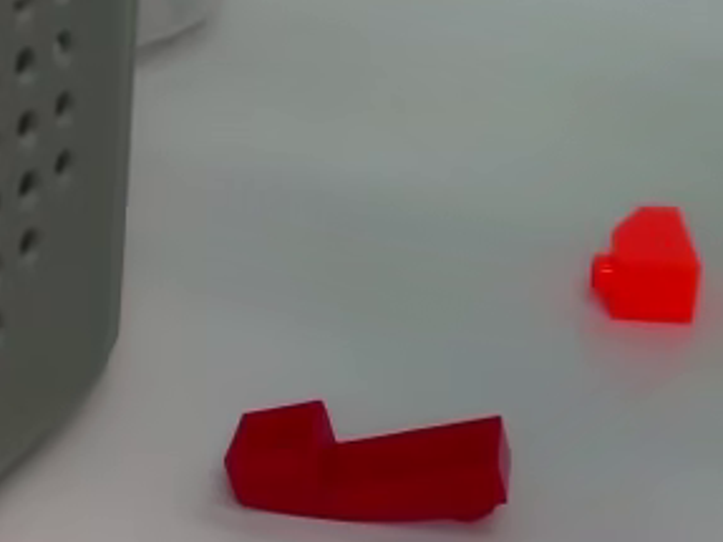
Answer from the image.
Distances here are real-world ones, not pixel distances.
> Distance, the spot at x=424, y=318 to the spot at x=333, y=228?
4.8 centimetres
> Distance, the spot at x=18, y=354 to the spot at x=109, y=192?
3.3 centimetres
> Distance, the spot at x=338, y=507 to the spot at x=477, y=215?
13.6 centimetres
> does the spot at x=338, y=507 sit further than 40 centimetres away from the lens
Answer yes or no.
no
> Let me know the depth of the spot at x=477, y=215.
39.3 centimetres
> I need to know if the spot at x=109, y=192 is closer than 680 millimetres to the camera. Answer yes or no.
yes
